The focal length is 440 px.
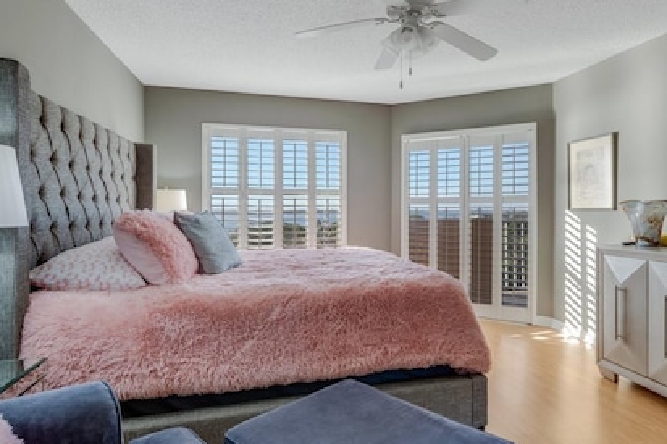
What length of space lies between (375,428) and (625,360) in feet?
7.16

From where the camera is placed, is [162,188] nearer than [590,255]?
No

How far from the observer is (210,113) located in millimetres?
4847

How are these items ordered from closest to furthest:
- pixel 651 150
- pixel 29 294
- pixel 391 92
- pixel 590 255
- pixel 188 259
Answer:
pixel 29 294, pixel 188 259, pixel 651 150, pixel 590 255, pixel 391 92

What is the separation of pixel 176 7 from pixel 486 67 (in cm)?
247

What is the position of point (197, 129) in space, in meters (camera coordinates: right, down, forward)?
(-1.37, -0.95, 4.82)

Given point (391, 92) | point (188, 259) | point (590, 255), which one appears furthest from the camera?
point (391, 92)

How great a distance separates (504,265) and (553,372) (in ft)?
5.54

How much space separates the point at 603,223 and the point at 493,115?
167 cm

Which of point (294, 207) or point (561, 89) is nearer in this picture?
point (561, 89)

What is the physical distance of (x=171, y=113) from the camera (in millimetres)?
4782

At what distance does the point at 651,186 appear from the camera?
3067 millimetres

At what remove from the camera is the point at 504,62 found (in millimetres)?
3617

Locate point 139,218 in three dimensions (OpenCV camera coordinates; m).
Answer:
(-0.91, -0.01, 2.24)

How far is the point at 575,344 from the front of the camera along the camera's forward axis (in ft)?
11.8

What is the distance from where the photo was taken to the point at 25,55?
238 cm

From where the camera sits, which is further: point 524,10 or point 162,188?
point 162,188

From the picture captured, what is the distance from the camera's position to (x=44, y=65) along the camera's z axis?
102 inches

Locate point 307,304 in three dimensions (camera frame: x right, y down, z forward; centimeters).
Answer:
(-10, 35, 187)

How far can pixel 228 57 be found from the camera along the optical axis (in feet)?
12.2

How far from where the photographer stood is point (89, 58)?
3.22 m

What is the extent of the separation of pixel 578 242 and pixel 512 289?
2.90 ft

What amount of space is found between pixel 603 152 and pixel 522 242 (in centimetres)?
124
